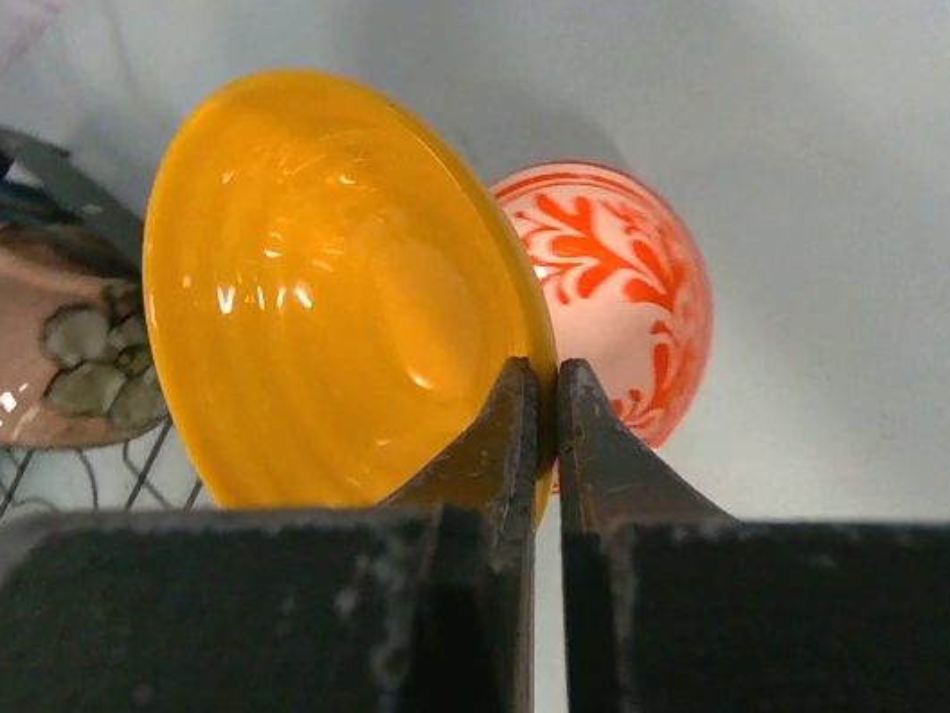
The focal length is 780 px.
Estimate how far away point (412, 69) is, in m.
0.386
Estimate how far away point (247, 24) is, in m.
0.448
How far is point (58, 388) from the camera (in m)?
0.316
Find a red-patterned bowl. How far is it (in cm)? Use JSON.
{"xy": [605, 238], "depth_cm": 29.7}
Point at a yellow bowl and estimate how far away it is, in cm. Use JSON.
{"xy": [340, 288], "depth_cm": 19.1}
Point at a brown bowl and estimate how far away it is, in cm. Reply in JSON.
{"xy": [2, 351], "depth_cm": 30.7}
